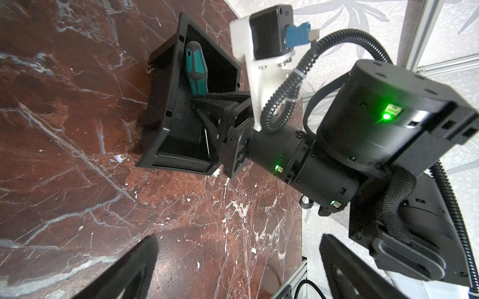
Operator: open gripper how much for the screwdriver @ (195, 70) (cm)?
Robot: Approx. 2.5 cm
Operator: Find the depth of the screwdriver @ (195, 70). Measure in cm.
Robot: Approx. 19.7 cm
